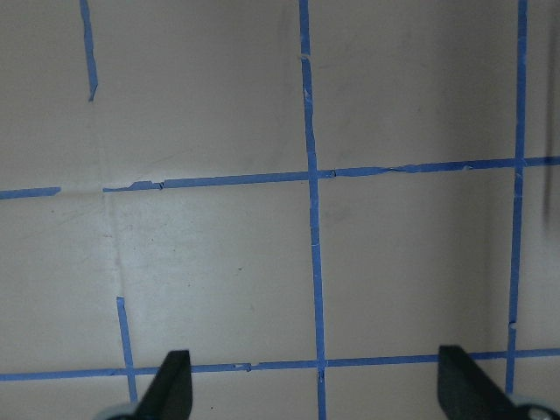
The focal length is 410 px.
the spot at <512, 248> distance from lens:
48.6 cm
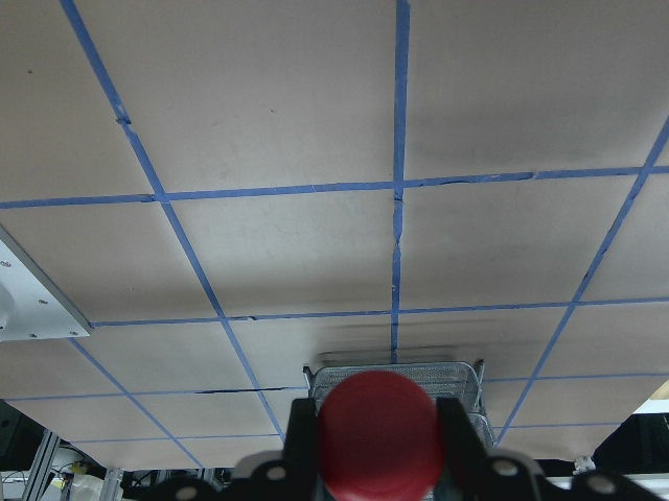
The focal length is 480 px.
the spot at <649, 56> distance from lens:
37.8 cm
